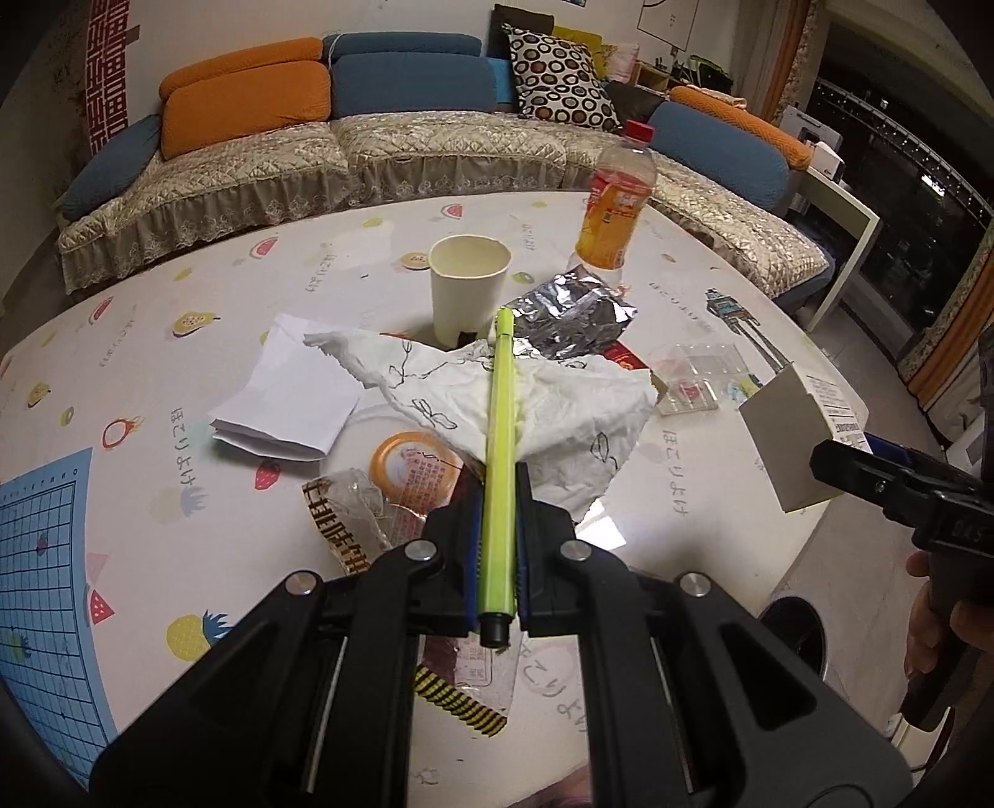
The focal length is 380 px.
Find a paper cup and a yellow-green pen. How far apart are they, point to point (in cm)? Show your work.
Paper cup: at (468, 286), depth ≈ 28.5 cm
Yellow-green pen: at (502, 436), depth ≈ 11.6 cm
Difference across the image ≈ 9.5 cm
Depth difference = 28.5 − 11.6 = 16.9 cm
Straight-line distance = √(difference across the image² + depth difference²) = √(9.5² + 16.9²) = 19.4 cm
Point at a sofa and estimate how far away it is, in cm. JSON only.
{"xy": [373, 155], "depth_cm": 91.5}
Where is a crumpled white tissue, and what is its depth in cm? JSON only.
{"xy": [558, 398], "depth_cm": 13.2}
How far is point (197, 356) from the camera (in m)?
0.294
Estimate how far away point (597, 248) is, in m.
0.390
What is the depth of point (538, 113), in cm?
147.4
